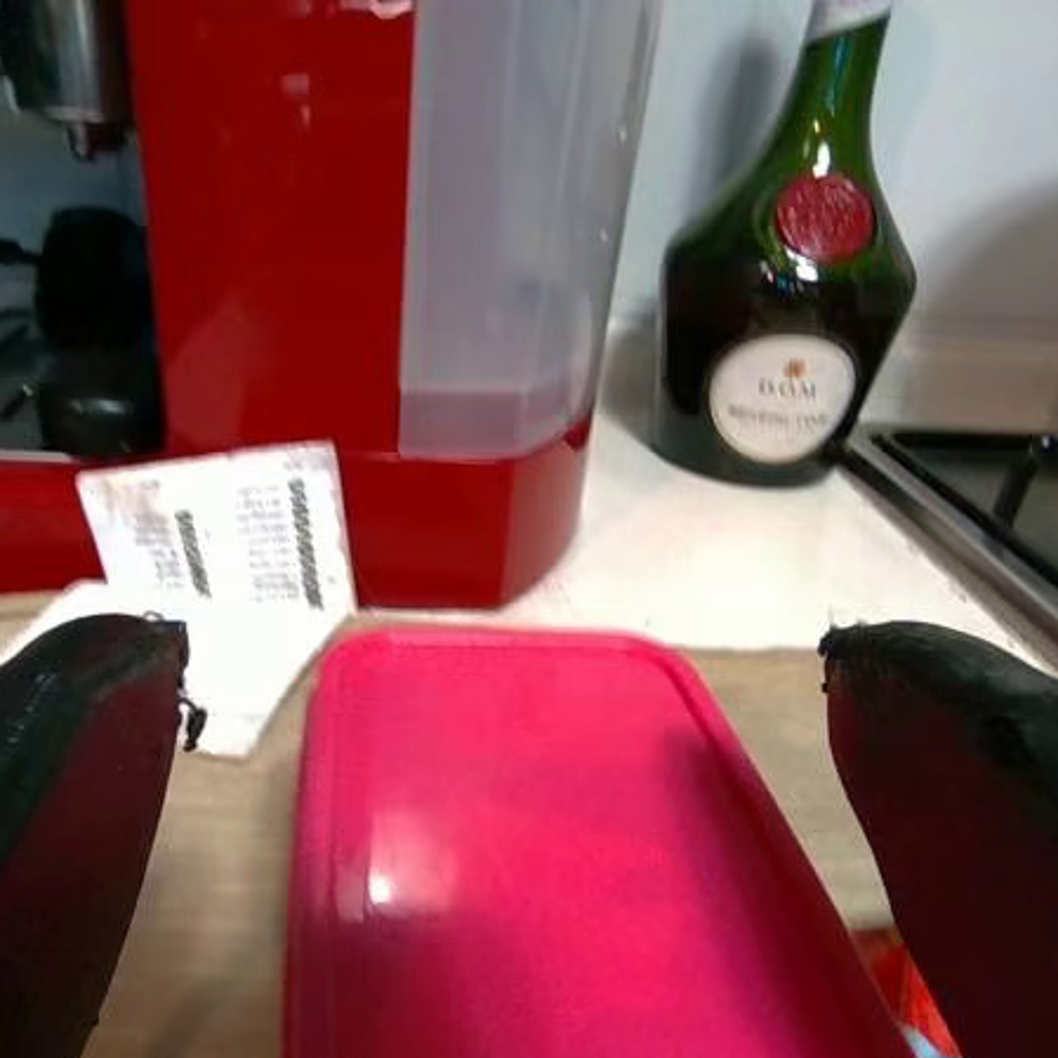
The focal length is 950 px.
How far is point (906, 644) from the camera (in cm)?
8.9
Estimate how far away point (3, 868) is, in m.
0.060
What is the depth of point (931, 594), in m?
0.326
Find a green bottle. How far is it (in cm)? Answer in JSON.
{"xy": [790, 262], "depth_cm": 33.5}
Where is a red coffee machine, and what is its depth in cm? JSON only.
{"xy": [321, 262], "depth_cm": 22.2}
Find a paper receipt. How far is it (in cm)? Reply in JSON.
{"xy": [215, 554], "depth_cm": 24.5}
